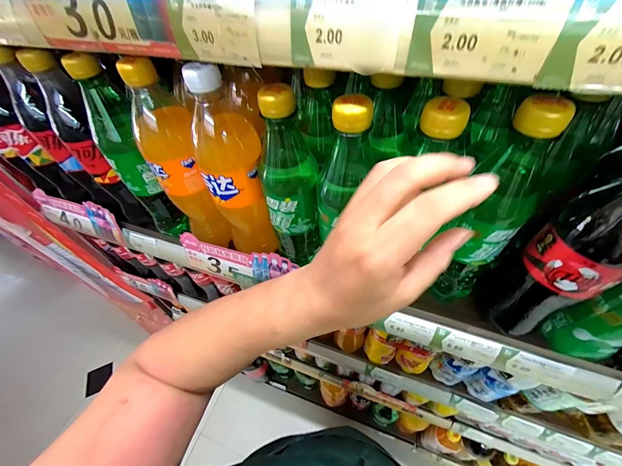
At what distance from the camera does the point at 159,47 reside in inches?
8.69

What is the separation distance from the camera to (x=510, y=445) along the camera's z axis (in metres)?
0.666

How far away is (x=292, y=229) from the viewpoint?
11.92 inches

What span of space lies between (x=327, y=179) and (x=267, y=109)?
0.075 metres

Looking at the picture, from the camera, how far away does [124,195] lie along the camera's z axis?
0.410 meters

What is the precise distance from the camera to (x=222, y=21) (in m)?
0.185

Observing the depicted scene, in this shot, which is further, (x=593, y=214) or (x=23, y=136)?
(x=23, y=136)

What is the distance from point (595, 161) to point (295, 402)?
1.439 meters

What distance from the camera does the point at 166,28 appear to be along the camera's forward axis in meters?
0.206

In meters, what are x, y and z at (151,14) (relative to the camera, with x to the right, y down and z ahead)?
(-0.118, -0.163, 0.202)

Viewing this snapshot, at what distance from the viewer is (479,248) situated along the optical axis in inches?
9.87

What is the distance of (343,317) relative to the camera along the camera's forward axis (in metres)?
0.170

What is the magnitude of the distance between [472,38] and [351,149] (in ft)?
0.322

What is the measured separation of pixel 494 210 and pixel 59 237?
0.860 m

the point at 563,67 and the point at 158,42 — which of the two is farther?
the point at 158,42

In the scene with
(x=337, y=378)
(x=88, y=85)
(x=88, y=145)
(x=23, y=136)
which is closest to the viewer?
(x=88, y=85)

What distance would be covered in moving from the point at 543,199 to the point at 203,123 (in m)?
0.322

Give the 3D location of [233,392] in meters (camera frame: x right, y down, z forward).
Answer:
(-0.364, 0.749, 1.275)

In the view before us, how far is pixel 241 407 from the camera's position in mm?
1277

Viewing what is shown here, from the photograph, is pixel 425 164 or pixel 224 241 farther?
pixel 224 241

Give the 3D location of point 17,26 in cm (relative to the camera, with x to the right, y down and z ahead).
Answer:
(-27.6, -19.4, 25.5)

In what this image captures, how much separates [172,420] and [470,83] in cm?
37.0

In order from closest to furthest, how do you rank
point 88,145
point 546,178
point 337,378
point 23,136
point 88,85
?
point 546,178
point 88,85
point 88,145
point 23,136
point 337,378
